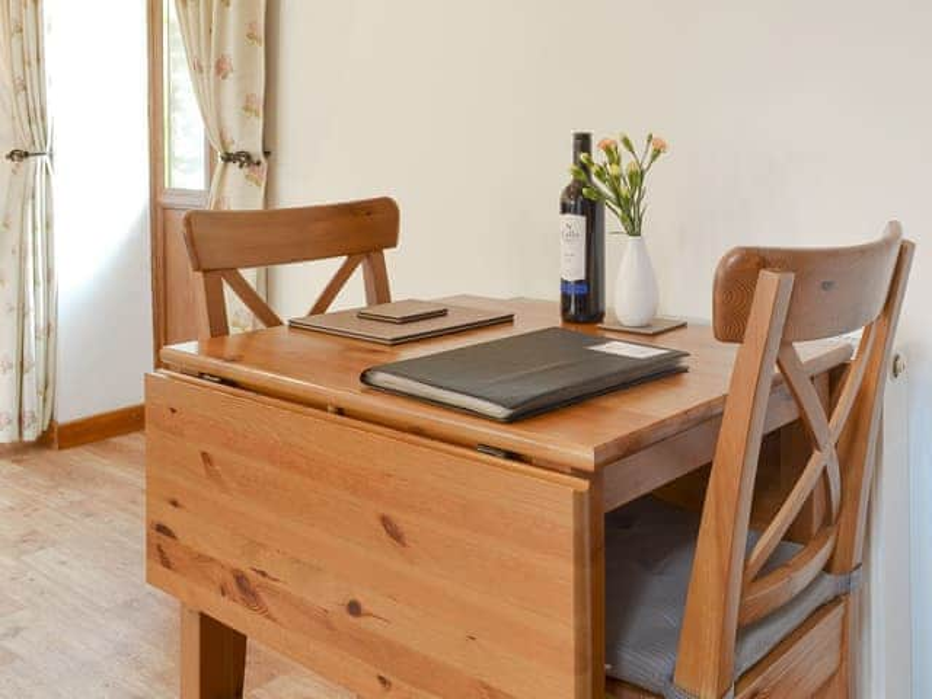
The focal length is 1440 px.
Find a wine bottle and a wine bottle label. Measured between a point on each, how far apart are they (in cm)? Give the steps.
Wine bottle: pixel (581, 248), depth ≈ 225.5 cm
Wine bottle label: pixel (573, 246), depth ≈ 225.7 cm
Difference across the image ≈ 1.4 cm
Depth difference = 225.7 − 225.5 = 0.2 cm
Total distance = √(difference across the image² + depth difference²) = √(1.4² + 0.2²) = 1.4 cm
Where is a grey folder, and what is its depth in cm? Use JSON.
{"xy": [526, 372], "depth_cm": 185.4}
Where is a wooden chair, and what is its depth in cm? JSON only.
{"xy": [287, 246], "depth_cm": 242.2}
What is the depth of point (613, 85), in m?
2.510
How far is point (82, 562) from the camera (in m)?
2.963
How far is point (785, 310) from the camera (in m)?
1.580
